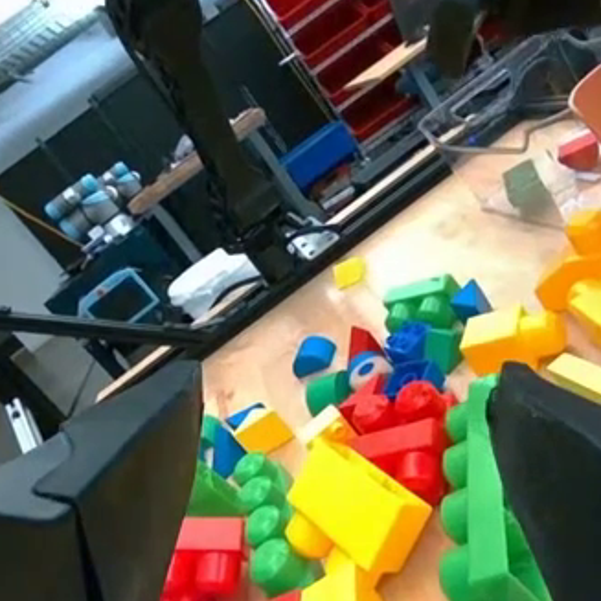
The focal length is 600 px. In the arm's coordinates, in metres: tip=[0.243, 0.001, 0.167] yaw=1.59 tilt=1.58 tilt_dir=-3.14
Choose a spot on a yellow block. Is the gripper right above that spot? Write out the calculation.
Yellow block: pixel (348, 497)
Where the gripper would land: below the image
Gap right in the image ≈ -0.081 m
Gap up in the image ≈ 0.157 m
Image right, in the arm's axes = (cos(yaw), sin(yaw)) = (cos(1.59), sin(1.59)) = (-0.019, 1.000)
Image up, in the arm's axes = (-sin(yaw), cos(yaw)) = (-1.000, -0.019)
Move = gap right × image right + gap up × image up = -0.081 × (-0.019, 1.000) + 0.157 × (-1.000, -0.019) = (-0.155, -0.084) m
Goal = tip + move = (0.243, 0.001) + (-0.155, -0.084) = (0.088, -0.083) m
Distance to move = √((-0.155)² + (-0.084)²) = 0.176 m
Lined up (within 0.02 m)? 0.176 ≥ 0.02, so no
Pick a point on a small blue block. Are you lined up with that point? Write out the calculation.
Small blue block: pixel (315, 353)
Where the gripper would land: below the image
Gap right in the image ≈ -0.110 m
Gap up in the image ≈ 0.395 m
Image right, in the arm's axes = (cos(yaw), sin(yaw)) = (cos(1.59), sin(1.59)) = (-0.019, 1.000)
Image up, in the arm's axes = (-sin(yaw), cos(yaw)) = (-1.000, -0.019)
Move = gap right × image right + gap up × image up = -0.110 × (-0.019, 1.000) + 0.395 × (-1.000, -0.019) = (-0.393, -0.118) m
Goal = tip + move = (0.243, 0.001) + (-0.393, -0.118) = (-0.150, -0.117) m
Distance to move = √((-0.393)² + (-0.118)²) = 0.410 m
Lined up (within 0.02 m)? 0.410 ≥ 0.02, so no
